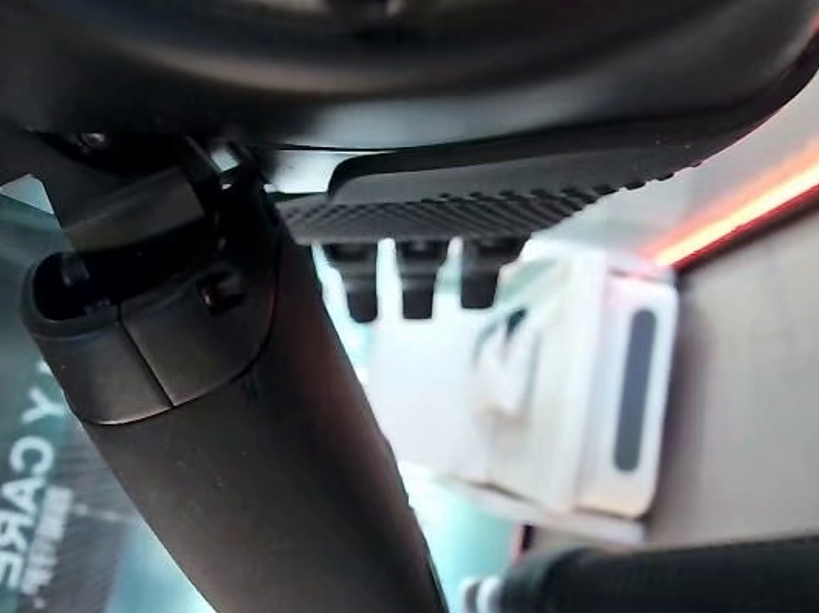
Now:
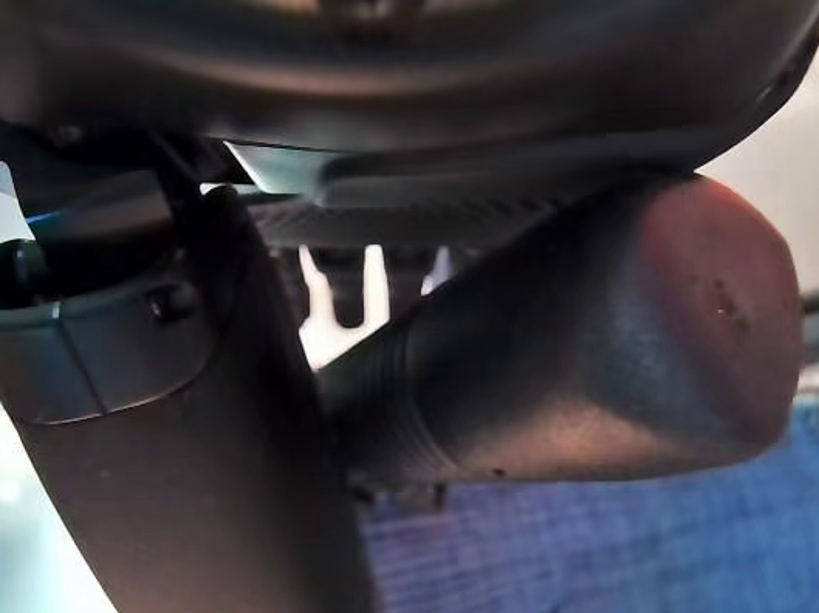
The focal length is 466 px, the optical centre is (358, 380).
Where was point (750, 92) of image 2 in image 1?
on the gripper
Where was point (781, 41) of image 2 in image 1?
on the gripper
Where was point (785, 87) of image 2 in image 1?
on the gripper
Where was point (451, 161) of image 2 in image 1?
on the gripper
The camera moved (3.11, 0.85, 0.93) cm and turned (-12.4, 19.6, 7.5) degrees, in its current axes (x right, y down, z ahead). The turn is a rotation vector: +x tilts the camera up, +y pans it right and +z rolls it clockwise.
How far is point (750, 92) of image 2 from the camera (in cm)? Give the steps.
In image 1: it moves with the camera, so can't triangulate
Depth by eye ~ 4.8 cm
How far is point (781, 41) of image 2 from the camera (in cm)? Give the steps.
In image 1: it moves with the camera, so can't triangulate
Depth by eye ~ 4.5 cm
